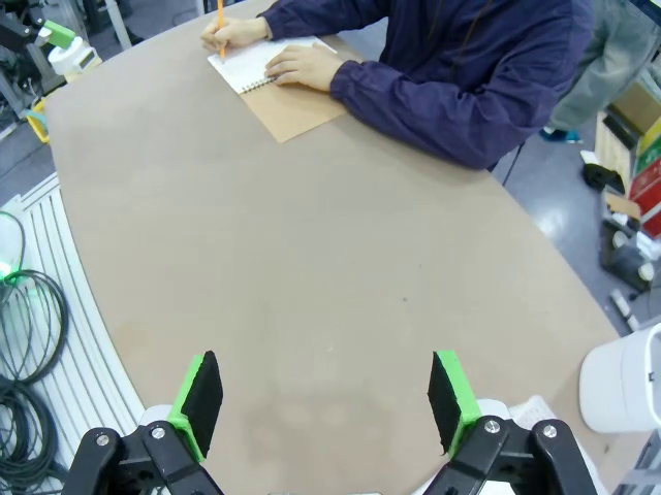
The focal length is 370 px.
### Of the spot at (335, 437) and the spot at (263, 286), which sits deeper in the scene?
spot at (263, 286)

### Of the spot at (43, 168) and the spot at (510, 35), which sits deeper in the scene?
spot at (43, 168)

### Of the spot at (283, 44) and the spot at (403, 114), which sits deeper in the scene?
spot at (283, 44)

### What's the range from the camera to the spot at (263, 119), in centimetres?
57.0

